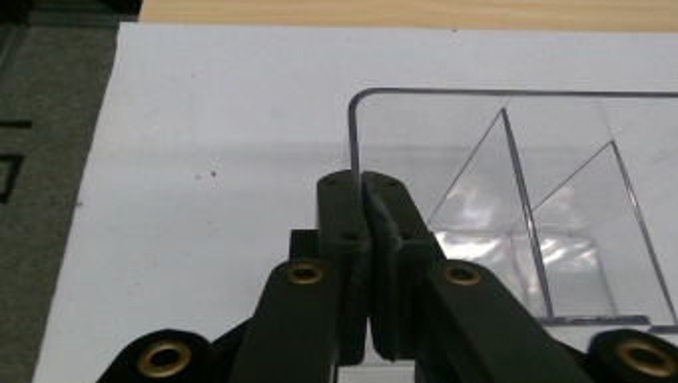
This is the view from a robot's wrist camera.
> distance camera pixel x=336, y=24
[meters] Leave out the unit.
0.301
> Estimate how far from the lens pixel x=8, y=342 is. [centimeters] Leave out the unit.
75.3
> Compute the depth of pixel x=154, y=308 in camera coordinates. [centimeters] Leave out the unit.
18.6
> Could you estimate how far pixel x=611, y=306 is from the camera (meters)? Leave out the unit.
0.201
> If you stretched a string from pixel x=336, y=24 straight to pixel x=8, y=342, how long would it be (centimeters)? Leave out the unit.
84.3
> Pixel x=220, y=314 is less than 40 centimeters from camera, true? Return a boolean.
true
